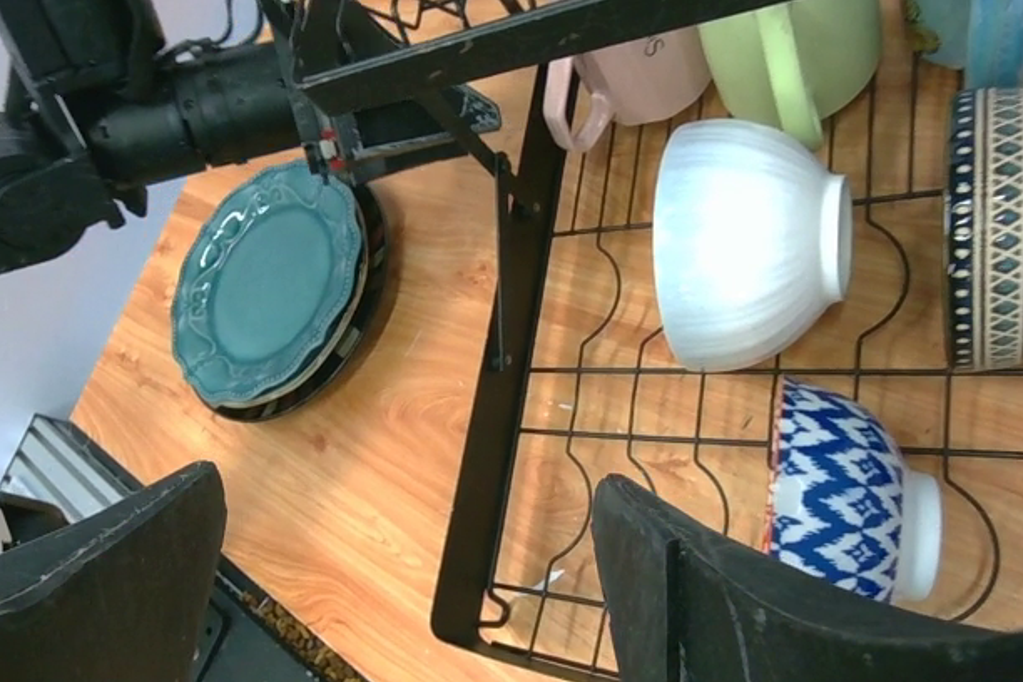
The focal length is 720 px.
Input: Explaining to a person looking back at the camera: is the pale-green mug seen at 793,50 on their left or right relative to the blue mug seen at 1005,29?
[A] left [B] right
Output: [B] right
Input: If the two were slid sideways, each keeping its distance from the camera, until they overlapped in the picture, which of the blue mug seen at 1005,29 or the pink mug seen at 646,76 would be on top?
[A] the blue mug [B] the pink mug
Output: [A] the blue mug
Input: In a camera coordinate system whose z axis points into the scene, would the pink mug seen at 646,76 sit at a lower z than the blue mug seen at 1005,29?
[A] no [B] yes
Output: [A] no
